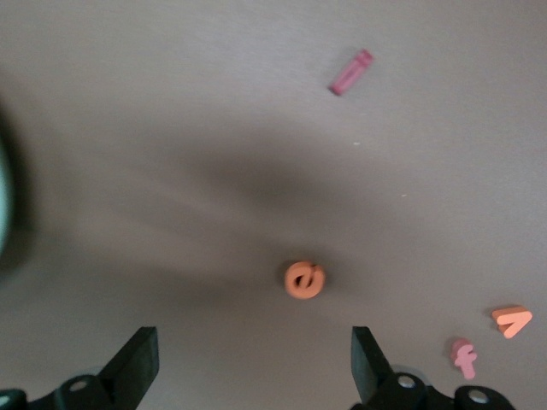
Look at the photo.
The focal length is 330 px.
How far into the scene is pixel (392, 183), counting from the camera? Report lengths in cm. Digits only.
21.7
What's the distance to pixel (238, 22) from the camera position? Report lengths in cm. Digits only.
18.8
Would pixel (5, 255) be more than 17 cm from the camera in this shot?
yep
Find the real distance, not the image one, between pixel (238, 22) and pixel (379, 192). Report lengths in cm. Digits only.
13.5
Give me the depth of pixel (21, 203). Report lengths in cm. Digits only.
21.7
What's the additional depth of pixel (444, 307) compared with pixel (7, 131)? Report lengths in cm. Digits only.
4.2
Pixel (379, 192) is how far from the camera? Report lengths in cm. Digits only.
21.9
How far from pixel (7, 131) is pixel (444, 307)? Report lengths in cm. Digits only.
32.0
